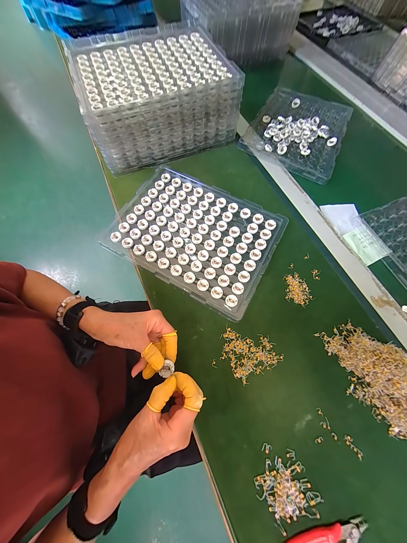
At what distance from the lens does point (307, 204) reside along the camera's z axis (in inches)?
16.66

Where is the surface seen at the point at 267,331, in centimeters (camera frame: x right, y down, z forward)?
(11.9, 11.2, 32.6)

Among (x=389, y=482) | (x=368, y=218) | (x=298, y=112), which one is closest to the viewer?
(x=389, y=482)

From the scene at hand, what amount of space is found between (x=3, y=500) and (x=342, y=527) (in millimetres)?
402

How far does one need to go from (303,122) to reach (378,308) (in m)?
0.54

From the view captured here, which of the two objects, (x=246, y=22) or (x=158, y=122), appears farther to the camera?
(x=246, y=22)

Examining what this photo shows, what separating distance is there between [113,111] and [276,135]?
16.41 inches

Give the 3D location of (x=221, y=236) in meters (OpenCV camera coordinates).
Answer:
(0.040, -0.078, 0.383)

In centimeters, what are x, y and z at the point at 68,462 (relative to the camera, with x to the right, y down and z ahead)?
(-18.0, 25.6, 23.3)

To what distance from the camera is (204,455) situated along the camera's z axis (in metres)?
0.27

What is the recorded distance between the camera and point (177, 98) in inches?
14.12

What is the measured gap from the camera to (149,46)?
1.333ft

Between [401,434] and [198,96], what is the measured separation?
709 millimetres

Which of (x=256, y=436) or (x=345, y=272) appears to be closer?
(x=256, y=436)

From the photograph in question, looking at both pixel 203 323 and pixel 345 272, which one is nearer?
pixel 203 323

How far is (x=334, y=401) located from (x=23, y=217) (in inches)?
77.51

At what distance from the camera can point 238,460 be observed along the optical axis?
0.873 feet

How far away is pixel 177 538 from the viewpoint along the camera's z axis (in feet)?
2.39

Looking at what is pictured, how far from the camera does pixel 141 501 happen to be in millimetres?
767

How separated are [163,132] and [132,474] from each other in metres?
0.58

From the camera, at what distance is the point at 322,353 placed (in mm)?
313

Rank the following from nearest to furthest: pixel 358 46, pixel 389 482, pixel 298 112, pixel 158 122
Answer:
pixel 389 482 → pixel 158 122 → pixel 298 112 → pixel 358 46

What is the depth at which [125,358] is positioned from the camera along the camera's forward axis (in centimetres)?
39.1
